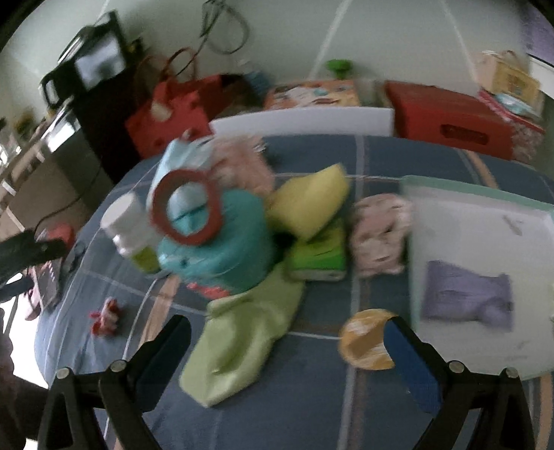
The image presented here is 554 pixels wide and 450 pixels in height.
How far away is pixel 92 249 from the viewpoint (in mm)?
324

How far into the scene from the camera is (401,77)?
545 mm

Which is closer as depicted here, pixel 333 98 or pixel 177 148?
pixel 177 148

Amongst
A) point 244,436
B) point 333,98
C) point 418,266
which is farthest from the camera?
point 333,98

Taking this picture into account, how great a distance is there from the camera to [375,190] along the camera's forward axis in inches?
11.16

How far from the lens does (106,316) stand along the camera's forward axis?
204 millimetres

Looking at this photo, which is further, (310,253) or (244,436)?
(310,253)

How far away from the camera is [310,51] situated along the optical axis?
57.2cm

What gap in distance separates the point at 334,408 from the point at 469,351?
13.1 centimetres

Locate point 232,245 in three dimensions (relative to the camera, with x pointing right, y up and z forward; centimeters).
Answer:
(-3.1, -1.4, 15.7)

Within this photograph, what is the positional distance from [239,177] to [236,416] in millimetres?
219

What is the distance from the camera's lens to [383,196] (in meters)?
0.219

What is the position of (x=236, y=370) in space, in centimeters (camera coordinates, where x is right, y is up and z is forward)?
(-3.5, -12.0, 16.2)

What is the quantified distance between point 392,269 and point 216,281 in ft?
0.506

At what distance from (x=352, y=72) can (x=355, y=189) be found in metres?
0.549

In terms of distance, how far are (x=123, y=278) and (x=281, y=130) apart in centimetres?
41.5

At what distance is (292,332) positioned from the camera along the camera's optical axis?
185 millimetres

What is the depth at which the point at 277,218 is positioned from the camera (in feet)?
0.685

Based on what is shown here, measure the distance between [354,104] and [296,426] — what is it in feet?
1.877

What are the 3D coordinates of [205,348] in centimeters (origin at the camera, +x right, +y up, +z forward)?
(-6.8, -11.4, 18.7)

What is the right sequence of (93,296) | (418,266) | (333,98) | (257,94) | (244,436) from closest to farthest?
(244,436) < (418,266) < (93,296) < (333,98) < (257,94)

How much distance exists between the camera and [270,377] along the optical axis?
0.161 metres

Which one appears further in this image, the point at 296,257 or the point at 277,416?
the point at 296,257
